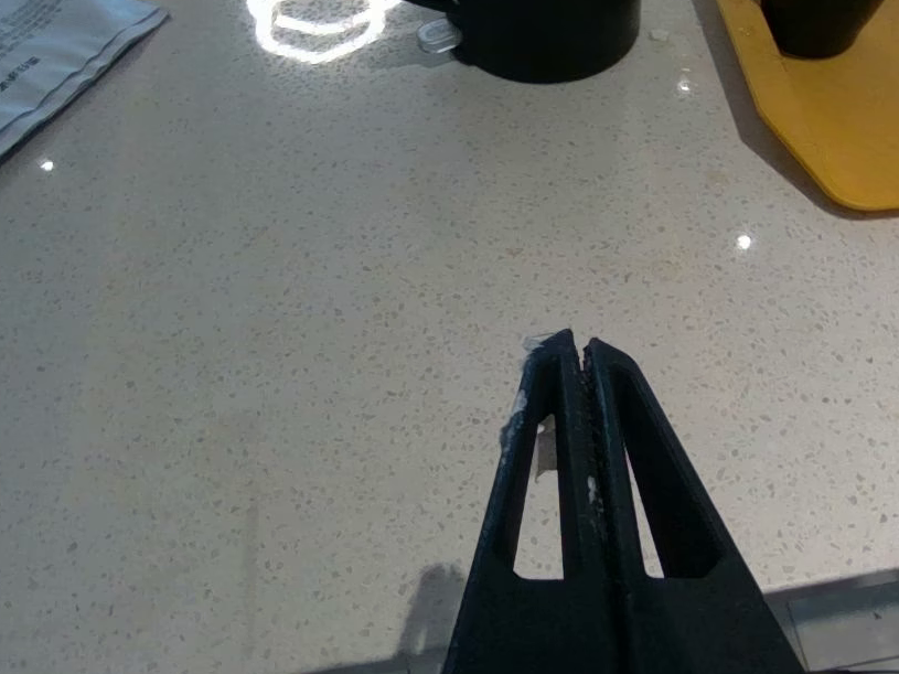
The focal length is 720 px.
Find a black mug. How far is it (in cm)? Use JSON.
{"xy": [539, 31], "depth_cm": 45.4}
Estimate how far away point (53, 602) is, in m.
0.326
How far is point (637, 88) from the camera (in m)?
0.483
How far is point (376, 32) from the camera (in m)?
0.515
